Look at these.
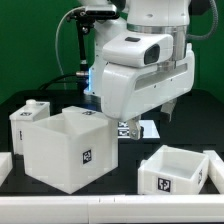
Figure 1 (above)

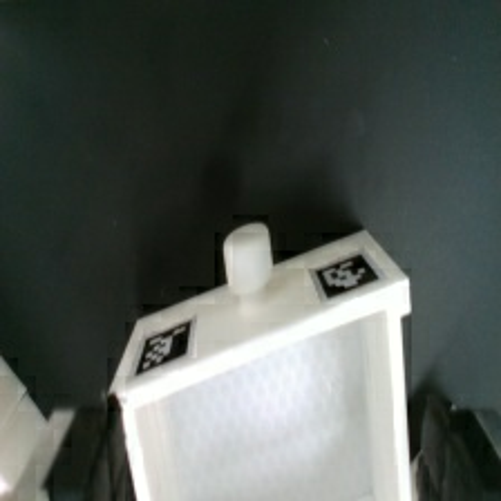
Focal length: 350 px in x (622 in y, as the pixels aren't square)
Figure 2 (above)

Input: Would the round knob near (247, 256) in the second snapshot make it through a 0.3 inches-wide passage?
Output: no
